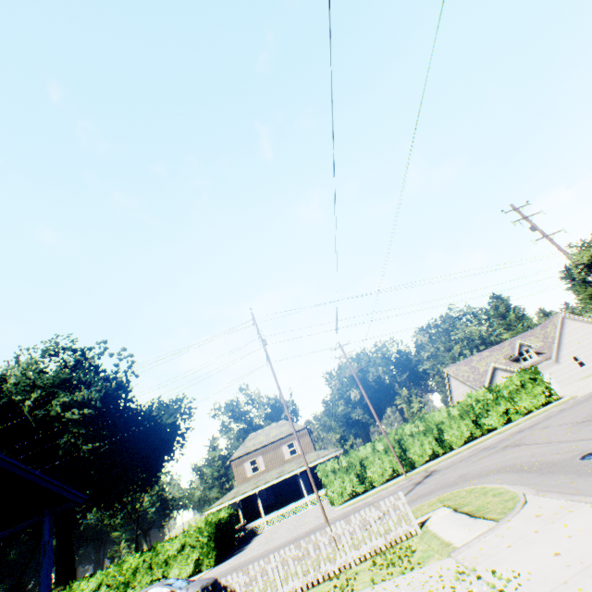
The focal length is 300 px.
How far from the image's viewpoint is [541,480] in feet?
32.2

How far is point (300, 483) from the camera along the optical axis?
1395 inches

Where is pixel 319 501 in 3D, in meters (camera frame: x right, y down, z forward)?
(1.03, 9.03, 12.98)

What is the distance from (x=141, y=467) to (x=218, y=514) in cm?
3450

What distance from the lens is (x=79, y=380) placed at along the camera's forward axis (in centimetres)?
4672

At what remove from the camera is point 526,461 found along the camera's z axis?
1273 cm

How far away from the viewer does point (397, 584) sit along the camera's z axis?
7062mm

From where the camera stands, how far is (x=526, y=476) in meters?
10.9

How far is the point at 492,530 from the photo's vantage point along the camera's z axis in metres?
7.81

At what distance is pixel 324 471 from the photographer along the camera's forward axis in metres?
25.0

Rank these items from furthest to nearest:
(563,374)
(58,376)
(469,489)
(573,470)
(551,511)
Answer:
(58,376) → (563,374) → (469,489) → (573,470) → (551,511)

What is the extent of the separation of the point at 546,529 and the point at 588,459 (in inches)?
198

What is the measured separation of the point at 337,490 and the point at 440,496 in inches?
535

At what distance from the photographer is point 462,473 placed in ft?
52.1

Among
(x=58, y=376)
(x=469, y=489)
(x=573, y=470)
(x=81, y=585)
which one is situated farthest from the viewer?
(x=58, y=376)

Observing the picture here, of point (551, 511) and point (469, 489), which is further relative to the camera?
point (469, 489)

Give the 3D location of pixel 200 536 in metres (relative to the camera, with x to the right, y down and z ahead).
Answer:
(-7.50, 18.80, 23.19)

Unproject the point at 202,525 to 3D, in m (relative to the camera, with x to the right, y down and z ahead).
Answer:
(-8.03, 19.66, 25.31)

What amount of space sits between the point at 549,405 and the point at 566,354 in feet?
58.7

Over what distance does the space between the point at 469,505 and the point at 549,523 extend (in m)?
3.92

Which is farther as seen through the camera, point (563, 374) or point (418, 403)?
point (418, 403)

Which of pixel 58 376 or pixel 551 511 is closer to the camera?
pixel 551 511

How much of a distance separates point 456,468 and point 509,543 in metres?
12.8
